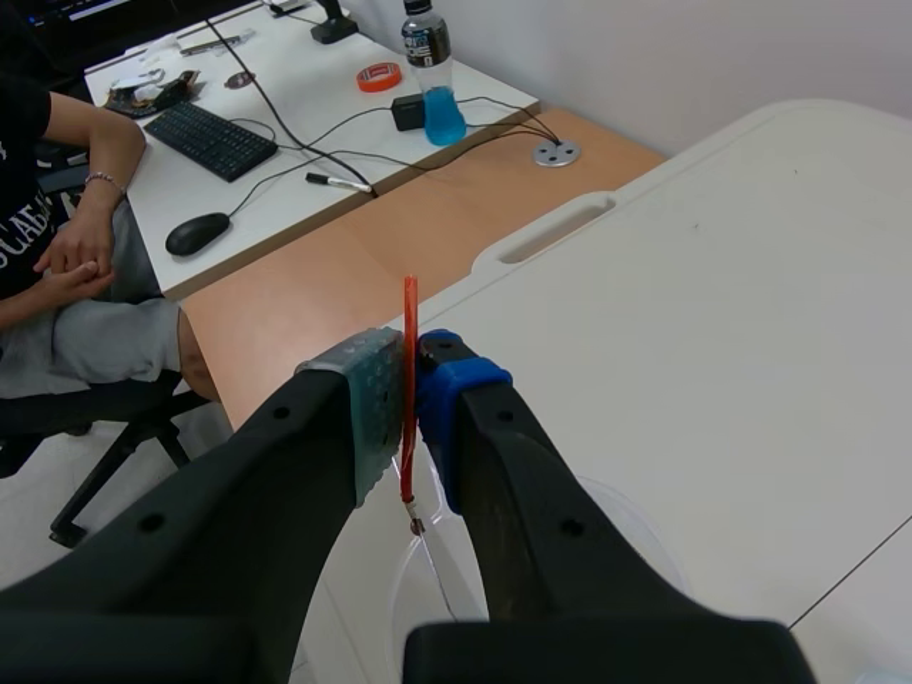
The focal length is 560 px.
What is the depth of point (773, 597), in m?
0.238
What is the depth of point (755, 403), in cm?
29.9
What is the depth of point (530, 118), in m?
0.959
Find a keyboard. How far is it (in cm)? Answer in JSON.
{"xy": [215, 138], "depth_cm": 106.5}
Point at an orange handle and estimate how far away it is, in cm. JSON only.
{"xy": [409, 374], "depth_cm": 12.6}
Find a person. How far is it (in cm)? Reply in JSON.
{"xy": [71, 272], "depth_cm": 93.8}
